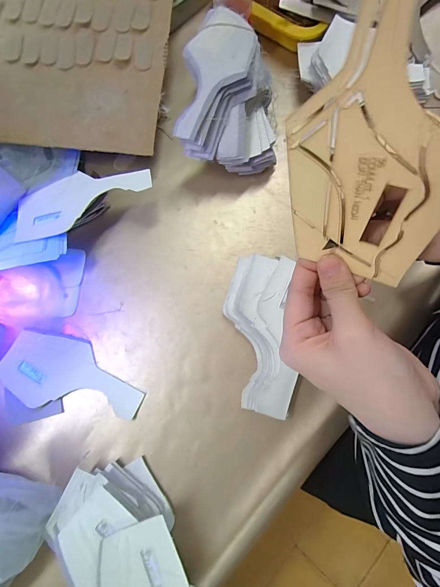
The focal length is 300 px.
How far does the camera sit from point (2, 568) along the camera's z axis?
0.254 metres

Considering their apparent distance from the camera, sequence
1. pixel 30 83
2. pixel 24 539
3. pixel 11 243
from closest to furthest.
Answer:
pixel 24 539
pixel 11 243
pixel 30 83

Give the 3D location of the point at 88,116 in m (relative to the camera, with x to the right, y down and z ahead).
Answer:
(-0.168, -0.227, 0.386)

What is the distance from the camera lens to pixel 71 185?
361mm

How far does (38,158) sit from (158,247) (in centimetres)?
20.9

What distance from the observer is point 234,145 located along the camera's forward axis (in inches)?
13.98

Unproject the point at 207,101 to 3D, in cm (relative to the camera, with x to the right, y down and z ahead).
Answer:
(-1.4, -21.3, 33.5)

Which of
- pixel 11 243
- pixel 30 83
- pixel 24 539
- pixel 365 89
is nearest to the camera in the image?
pixel 365 89

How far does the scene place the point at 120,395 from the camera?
1.117 ft

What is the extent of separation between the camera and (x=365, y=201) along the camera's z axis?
0.535 feet

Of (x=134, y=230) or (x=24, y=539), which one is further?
(x=134, y=230)

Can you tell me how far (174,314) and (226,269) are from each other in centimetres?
8.4

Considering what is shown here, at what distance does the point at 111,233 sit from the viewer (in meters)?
0.388

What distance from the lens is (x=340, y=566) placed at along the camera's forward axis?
0.871 m

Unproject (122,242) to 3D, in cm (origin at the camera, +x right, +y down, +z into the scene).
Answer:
(-12.5, -6.5, 38.5)

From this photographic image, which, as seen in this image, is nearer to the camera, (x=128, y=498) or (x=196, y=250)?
(x=128, y=498)

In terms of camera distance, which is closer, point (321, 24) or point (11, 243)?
point (11, 243)

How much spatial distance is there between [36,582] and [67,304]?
0.278 meters

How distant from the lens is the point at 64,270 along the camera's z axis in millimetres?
370

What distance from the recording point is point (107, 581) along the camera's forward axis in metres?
0.273

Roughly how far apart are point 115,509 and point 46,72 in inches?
20.51

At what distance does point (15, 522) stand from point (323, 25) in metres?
0.669

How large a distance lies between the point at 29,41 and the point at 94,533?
1.920 ft
